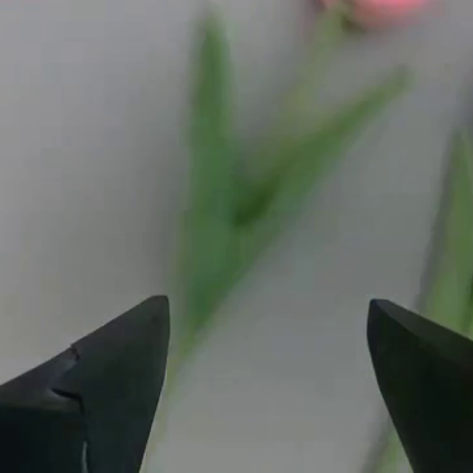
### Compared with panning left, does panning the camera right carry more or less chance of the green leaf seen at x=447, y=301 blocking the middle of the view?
more

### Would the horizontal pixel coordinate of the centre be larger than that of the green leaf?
no

